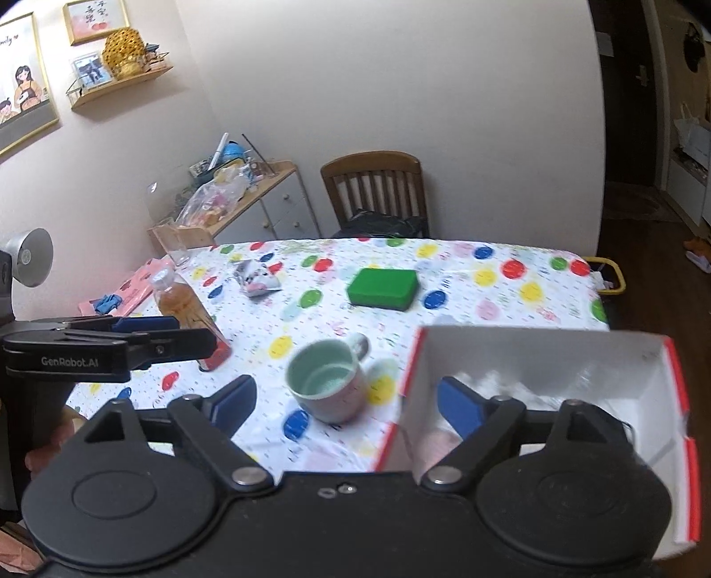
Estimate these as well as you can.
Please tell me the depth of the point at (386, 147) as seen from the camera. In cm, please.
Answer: Close to 113.9 centimetres.
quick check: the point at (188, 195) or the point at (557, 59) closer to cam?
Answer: It looks like the point at (557, 59) is nearer.
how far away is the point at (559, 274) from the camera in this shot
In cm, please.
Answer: Somewhere near 45.3 centimetres.
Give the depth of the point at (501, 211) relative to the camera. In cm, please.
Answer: About 113.7 centimetres.
